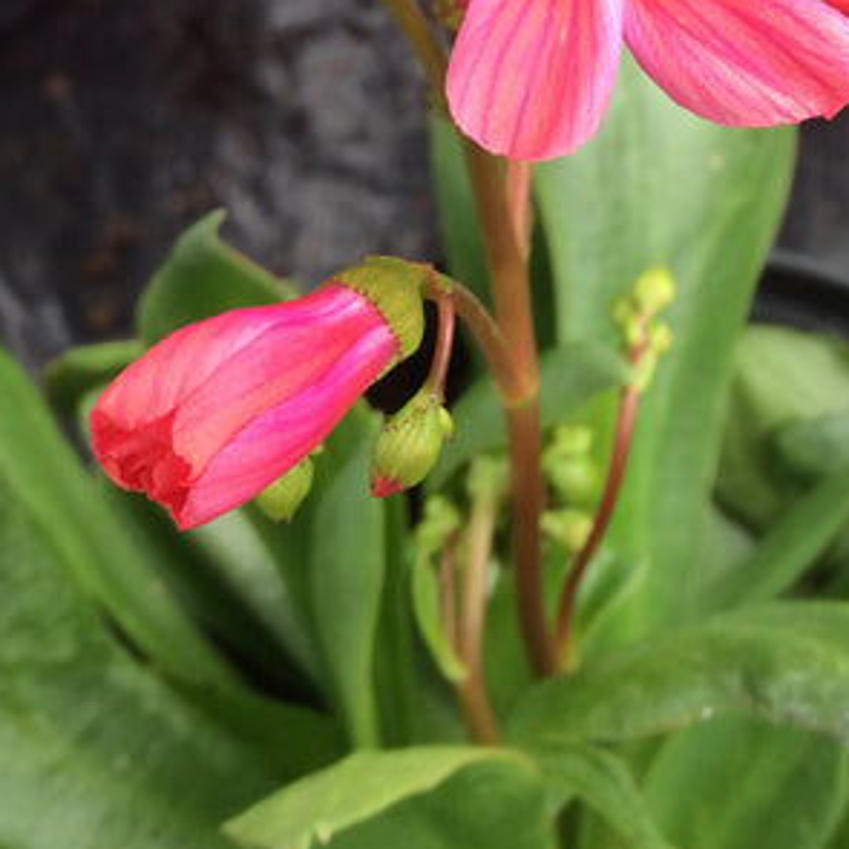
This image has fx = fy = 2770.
Operator: What is the longest measurement of the pink flower bud at 243,398? Answer in cm.
Robot: 2.5cm
Operator: how wide would u say the green leaf at 715,280 is
Answer in cm.
Robot: 2.1cm
Operator: gripper aperture needed for the pink flower bud at 243,398? Answer in cm.
Robot: 1.2cm
Operator: Guess how far the pink flower bud at 243,398 is from the lens. Answer in cm.
Robot: 19.7cm
Operator: Work out how far the green leaf at 715,280 is from the camera's viewpoint. Answer in cm.
Robot: 29.6cm
